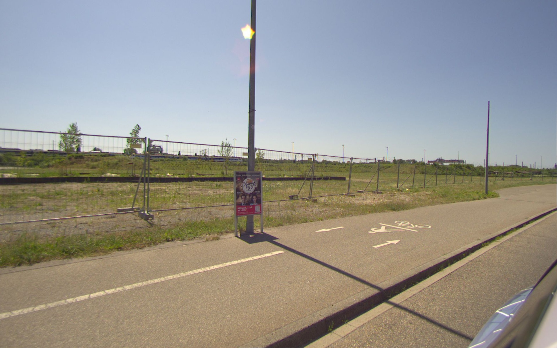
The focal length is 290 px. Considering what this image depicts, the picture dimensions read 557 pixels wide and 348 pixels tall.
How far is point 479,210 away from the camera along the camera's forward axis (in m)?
10.9

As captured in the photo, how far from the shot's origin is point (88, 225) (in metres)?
6.45

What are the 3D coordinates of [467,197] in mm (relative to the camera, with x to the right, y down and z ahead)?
(10281, 1348, 15343)

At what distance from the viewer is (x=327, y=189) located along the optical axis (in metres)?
20.2

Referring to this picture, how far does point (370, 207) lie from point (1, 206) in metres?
13.3

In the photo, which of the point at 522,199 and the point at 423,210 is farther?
the point at 522,199

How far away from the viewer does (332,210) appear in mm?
9255

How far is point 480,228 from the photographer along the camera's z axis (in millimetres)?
7266

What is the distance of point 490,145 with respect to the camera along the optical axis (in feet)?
54.8

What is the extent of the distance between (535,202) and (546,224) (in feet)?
25.1

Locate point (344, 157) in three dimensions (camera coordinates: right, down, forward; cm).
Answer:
(346, -62, 1426)

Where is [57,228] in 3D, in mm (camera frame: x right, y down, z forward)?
(-4578, 1170, 6051)

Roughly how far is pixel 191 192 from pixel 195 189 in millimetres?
2583

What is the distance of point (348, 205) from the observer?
1096 cm

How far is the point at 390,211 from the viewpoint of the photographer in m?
9.72

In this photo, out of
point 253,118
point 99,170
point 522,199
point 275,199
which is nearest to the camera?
point 253,118

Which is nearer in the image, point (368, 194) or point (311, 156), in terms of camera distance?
point (311, 156)

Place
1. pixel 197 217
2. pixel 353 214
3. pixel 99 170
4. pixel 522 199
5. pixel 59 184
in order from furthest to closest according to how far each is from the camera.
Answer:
1. pixel 99 170
2. pixel 59 184
3. pixel 522 199
4. pixel 353 214
5. pixel 197 217

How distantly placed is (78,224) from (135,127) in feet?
94.4

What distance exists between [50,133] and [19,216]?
3.32 metres

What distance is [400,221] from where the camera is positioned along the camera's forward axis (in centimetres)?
794

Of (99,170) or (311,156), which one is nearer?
(311,156)

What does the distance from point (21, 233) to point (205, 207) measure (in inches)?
187
